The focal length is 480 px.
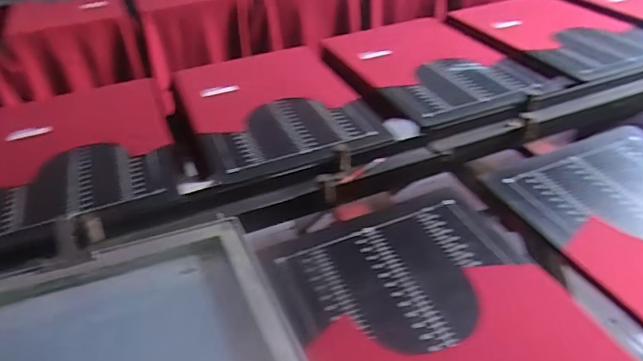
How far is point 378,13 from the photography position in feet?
6.540

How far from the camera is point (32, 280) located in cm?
66.2

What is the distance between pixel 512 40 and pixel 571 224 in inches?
30.21

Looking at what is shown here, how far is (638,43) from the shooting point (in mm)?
1264

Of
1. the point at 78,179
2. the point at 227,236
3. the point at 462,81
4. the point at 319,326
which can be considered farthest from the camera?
the point at 462,81

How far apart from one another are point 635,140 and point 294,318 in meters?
0.784

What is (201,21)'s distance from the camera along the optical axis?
1758 millimetres

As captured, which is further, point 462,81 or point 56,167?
point 462,81

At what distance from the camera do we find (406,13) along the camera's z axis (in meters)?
2.019

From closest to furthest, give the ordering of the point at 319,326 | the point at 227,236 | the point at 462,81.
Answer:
the point at 319,326, the point at 227,236, the point at 462,81

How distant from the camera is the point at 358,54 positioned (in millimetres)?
1363

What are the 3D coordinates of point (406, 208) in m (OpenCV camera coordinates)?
(0.148, 0.049, 0.842)

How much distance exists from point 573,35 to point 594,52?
0.119 meters

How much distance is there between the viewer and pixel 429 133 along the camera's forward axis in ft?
3.304

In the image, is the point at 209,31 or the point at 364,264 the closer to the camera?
the point at 364,264

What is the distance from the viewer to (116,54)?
1.681 m

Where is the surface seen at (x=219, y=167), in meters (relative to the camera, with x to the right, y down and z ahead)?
(-0.204, -0.027, 0.971)

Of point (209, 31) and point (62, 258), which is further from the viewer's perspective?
point (209, 31)

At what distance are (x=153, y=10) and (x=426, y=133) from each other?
1173 mm

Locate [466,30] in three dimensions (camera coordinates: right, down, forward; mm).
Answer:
(450, -465, 1494)

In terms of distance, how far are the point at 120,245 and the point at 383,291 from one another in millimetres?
394

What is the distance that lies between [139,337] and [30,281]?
0.172 metres

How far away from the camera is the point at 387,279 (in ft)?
2.390
